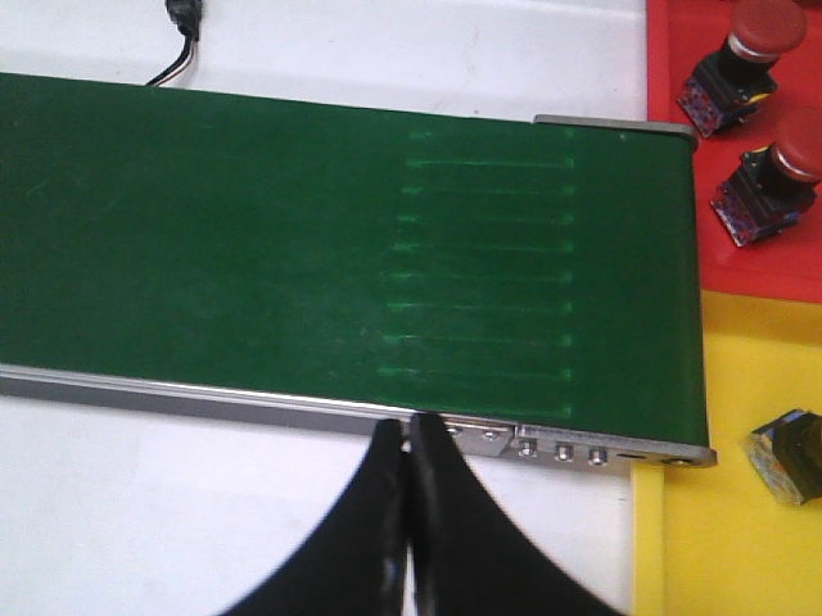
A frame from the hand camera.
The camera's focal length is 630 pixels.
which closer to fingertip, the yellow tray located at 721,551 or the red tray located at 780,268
the yellow tray
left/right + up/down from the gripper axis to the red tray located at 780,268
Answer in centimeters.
right by 20.0cm / down by 3.9cm
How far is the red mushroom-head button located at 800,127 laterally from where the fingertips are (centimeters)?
right by 17.8cm
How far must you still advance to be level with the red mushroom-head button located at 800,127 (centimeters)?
20.8cm
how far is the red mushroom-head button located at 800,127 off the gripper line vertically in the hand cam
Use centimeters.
up by 3.9cm
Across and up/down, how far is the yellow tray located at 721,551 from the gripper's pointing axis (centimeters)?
right by 14.2cm / down by 14.6cm
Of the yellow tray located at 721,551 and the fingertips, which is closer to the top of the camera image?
the fingertips
